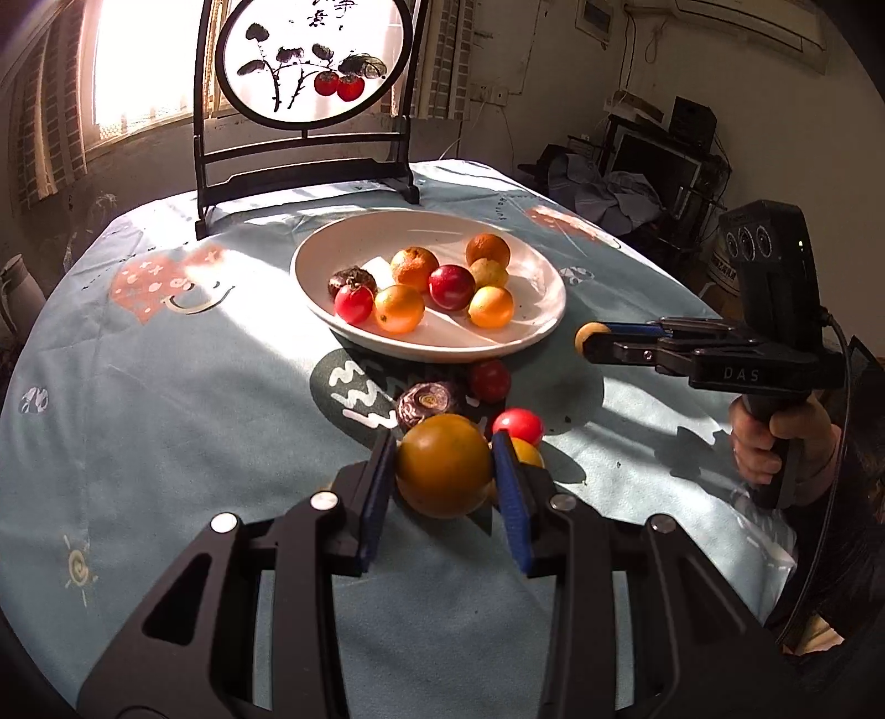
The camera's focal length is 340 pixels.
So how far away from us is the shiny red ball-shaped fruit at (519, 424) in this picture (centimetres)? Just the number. 19.6
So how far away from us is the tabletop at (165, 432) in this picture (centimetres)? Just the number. 16.6
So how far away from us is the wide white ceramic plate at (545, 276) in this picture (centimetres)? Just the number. 33.8
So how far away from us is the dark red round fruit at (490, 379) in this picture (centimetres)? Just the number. 22.5
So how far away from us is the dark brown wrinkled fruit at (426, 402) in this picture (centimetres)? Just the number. 20.5
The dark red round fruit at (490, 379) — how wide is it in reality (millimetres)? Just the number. 29
